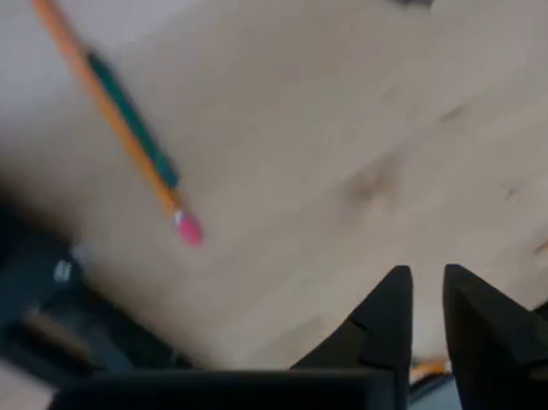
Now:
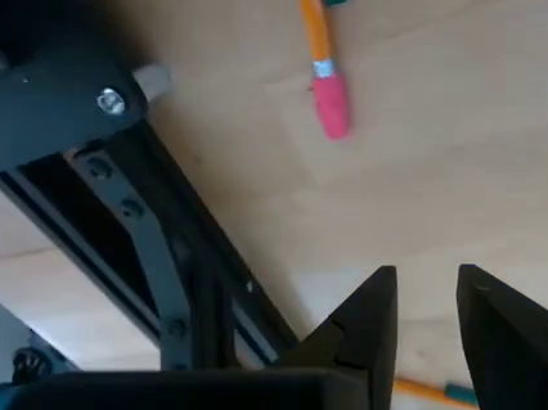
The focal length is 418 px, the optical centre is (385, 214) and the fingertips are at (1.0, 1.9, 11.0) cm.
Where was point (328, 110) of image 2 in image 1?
[188, 233]
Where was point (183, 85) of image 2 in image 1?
[100, 249]
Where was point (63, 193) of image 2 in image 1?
[29, 341]
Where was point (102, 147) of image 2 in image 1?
[58, 299]
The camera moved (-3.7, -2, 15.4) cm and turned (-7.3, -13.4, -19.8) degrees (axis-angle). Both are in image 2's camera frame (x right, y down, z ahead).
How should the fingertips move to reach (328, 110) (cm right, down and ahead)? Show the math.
Match in image 1: (188, 233)
Lens distortion: small
Without the rotation = (188, 233) rotated by (7.3, 13.4, 19.8) degrees = (308, 134)
Disparity in y = 134 - 110 = 24 px
Pixels from centre = 134 - 214 = -80 px
Depth = (focal length × move down - pixels from centre × move ahead) / disparity = (418 × (-2) - (-80) × 15.4) / 24 = (-836 - (-1232)) / 24 = 396 / 24 = 16.5 cm
Right of the camera = (x - centre x) × depth / focal length = (328 - 385) × 16.5 / 418 = -2.2 cm
Down from the camera = (y - centre y) × depth / focal length = (110 - 214) × 16.5 / 418 = -4.1 cm
Offset = (right, down, depth) - fingertips = (-2.2, -4.1, 16.5) - (1.0, 1.9, 11.0) = (-3.2, -6.0, 5.5) cm
Between the fingers? no
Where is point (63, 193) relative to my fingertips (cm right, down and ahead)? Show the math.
Match in image 1: (29, 341)
Lens distortion: small
Without the rotation = (29, 341) rotated by (7.3, 13.4, 19.8) degrees = (164, 180)
Disparity in x = 164 - 63 = 101 px
Pixels from centre = 164 - 385 = -221 px
Depth = (focal length × move right - pixels from centre × move ahead) / disparity = (418 × (-3.7) - (-221) × 15.4) / 101 = (-1546.6 - (-3403.4)) / 101 = 1856.8 / 101 = 18.4 cm
Right of the camera ≈ -14.4 cm
Down from the camera ≈ -0.9 cm
Offset = (right, down, depth) - fingertips = (-14.4, -0.9, 18.4) - (1.0, 1.9, 11.0) = (-15.4, -2.8, 7.4) cm
Between the fingers? no
